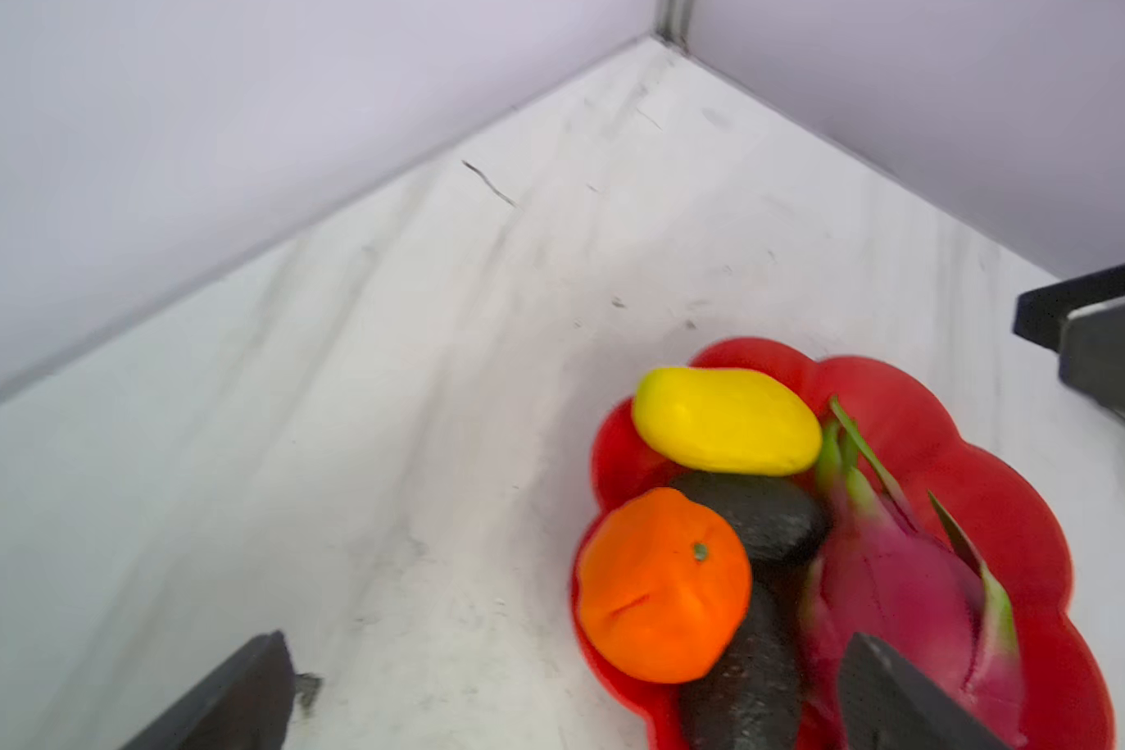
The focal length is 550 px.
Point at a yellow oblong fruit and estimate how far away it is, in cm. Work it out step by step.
Position in the image: (718, 419)
Opposite edges: (723, 471), (730, 369)
Span in the image = sqrt((730 - 723)^2 + (471 - 369)^2) = 102 px
Actual span: about 5.1 cm
Distance = focal length * actual span / span in the image = 550 * 5.1 / 102 = 27.5 cm
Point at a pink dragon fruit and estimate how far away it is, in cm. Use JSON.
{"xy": [904, 590], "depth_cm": 23.8}
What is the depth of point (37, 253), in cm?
35.6
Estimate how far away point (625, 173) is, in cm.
50.1
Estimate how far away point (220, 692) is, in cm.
7.8
